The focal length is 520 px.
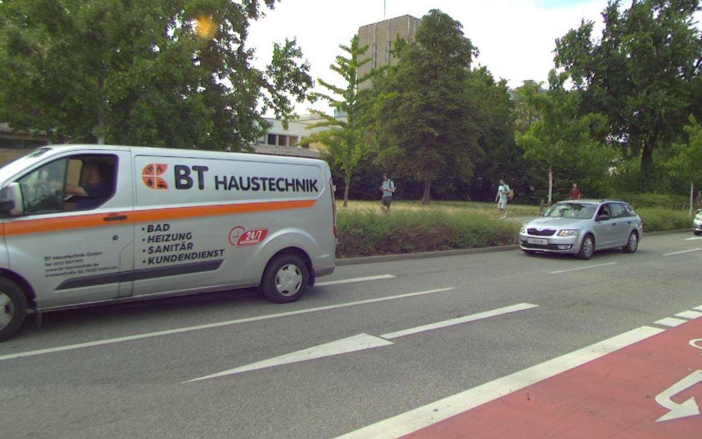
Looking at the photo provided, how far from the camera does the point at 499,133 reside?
41.7m

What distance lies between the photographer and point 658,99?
1524 inches

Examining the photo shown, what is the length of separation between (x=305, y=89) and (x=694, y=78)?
111ft

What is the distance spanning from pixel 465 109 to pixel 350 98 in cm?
758

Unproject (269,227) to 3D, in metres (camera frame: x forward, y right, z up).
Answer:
(6.93, -1.06, -0.10)

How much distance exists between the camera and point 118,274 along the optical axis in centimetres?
586

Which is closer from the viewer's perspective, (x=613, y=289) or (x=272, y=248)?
(x=272, y=248)

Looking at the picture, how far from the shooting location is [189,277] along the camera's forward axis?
6.36m

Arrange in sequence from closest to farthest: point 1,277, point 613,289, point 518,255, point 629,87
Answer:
1. point 1,277
2. point 613,289
3. point 518,255
4. point 629,87

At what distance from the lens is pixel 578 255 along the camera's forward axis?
12.9m

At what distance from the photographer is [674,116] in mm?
40170

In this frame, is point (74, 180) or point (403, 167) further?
point (403, 167)

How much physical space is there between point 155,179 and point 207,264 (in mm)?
1128

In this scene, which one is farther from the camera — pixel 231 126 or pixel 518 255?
pixel 231 126

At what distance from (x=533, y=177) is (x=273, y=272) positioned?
124ft

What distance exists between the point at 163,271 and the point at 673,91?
41.9 meters

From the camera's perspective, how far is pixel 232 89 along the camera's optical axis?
1913 cm

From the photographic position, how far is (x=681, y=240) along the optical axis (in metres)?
17.6

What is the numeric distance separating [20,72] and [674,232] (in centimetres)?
2285

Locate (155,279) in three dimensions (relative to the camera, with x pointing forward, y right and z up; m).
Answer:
(6.09, -2.21, -0.65)

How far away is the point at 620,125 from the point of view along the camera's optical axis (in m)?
44.1

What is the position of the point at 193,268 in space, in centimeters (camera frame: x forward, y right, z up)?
(633, -185, -55)

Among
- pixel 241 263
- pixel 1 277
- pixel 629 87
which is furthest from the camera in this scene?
pixel 629 87
